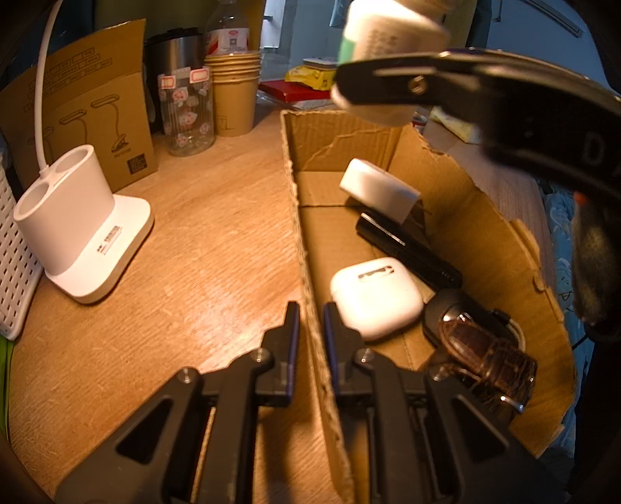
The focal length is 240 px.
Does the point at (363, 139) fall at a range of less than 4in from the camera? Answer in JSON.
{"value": false}
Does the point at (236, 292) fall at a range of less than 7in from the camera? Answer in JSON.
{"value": true}
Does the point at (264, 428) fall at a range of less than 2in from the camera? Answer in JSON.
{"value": false}
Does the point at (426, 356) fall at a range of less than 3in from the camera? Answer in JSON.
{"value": false}
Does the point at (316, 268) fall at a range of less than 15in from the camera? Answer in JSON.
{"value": true}
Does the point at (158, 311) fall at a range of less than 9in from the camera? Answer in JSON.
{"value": true}
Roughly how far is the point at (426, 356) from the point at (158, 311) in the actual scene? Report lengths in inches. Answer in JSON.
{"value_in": 6.5}
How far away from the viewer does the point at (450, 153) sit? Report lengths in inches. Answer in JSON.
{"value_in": 13.4}
